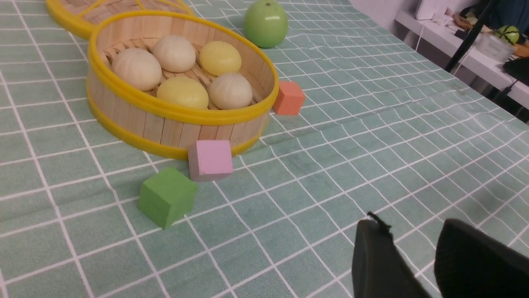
From one position equally far from both, which of the green cube at <167, 191> or the basket at <160, 126> would only fit entirely in the frame at a wider zoom?
1. the basket 2. the green cube
Answer: 1. the basket
If the photo were rotated a quarter turn clockwise, would the green cube at <167, 191> end up nearer the bottom or top?
1. bottom 2. top
Answer: 2. top
If each were laid down on its own shelf, which would need the longer shelf, the basket at <160, 126> or the green cube at <167, 191>?
1. the basket 2. the green cube
Answer: 1. the basket
